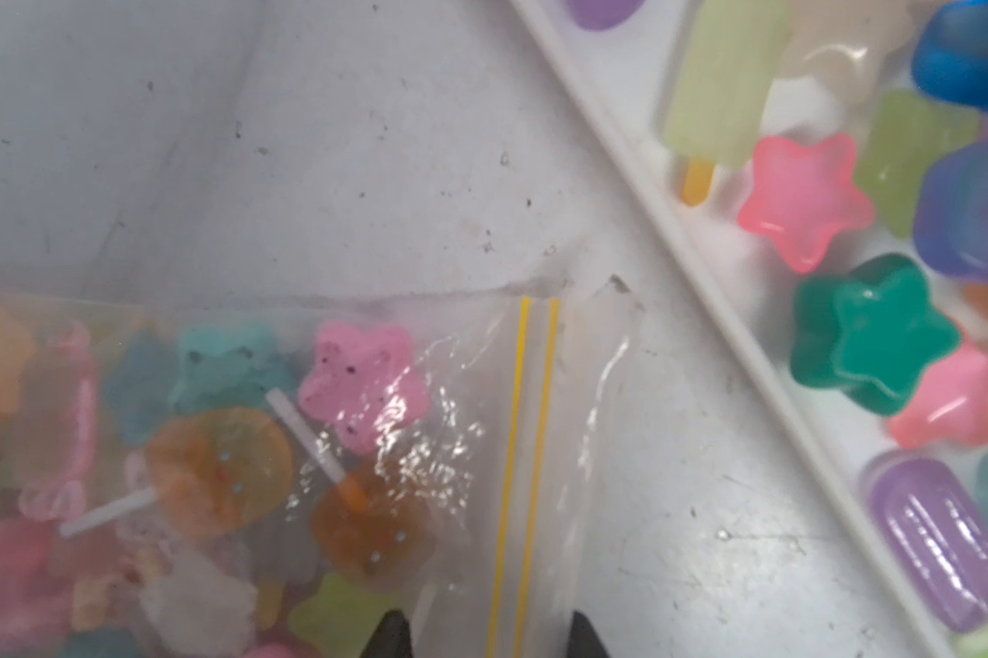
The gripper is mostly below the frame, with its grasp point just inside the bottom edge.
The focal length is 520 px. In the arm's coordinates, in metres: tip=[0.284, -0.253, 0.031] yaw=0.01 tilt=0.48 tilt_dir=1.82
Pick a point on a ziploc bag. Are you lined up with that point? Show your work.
Ziploc bag: at (100, 518)
Where the gripper would land: (499, 611)
Error right in the picture ≈ -0.070 m
Error up in the picture ≈ 0.022 m
Picture right, in the arm's axes = (cos(yaw), sin(yaw)) = (cos(0.01), sin(0.01)) = (1.000, 0.010)
Picture up, in the arm's axes = (-sin(yaw), cos(yaw)) = (-0.010, 1.000)
Move = error right * picture right + error up * picture up = -0.070 * (1.000, 0.010) + 0.022 * (-0.010, 1.000) = (-0.070, 0.021) m
New position = tip + move = (0.284, -0.253) + (-0.070, 0.021) = (0.214, -0.232) m
Length of the move = sqrt((-0.070)^2 + 0.021^2) = 0.073 m
Lined up (within 0.02 m)? 0.073 >= 0.02, so no
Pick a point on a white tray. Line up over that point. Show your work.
White tray: at (836, 440)
Where the gripper would land: (499, 611)
Error right in the picture ≈ 0.062 m
Error up in the picture ≈ 0.034 m
Picture right, in the arm's axes = (cos(yaw), sin(yaw)) = (cos(0.01), sin(0.01)) = (1.000, 0.010)
Picture up, in the arm's axes = (-sin(yaw), cos(yaw)) = (-0.010, 1.000)
Move = error right * picture right + error up * picture up = 0.062 * (1.000, 0.010) + 0.034 * (-0.010, 1.000) = (0.062, 0.035) m
New position = tip + move = (0.284, -0.253) + (0.062, 0.035) = (0.346, -0.218) m
Length of the move = sqrt(0.062^2 + 0.035^2) = 0.071 m
Lined up to begin with (within 0.02 m)? 0.071 >= 0.02, so no
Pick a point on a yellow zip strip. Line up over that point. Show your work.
Yellow zip strip: at (525, 301)
Where the gripper would land: (499, 611)
Error right in the picture ≈ 0.006 m
Error up in the picture ≈ 0.059 m
Picture right, in the arm's axes = (cos(yaw), sin(yaw)) = (cos(0.01), sin(0.01)) = (1.000, 0.010)
Picture up, in the arm's axes = (-sin(yaw), cos(yaw)) = (-0.010, 1.000)
Move = error right * picture right + error up * picture up = 0.006 * (1.000, 0.010) + 0.059 * (-0.010, 1.000) = (0.005, 0.059) m
New position = tip + move = (0.284, -0.253) + (0.005, 0.059) = (0.289, -0.194) m
Length of the move = sqrt(0.005^2 + 0.059^2) = 0.059 m
Lined up to begin with (within 0.02 m)? 0.059 >= 0.02, so no
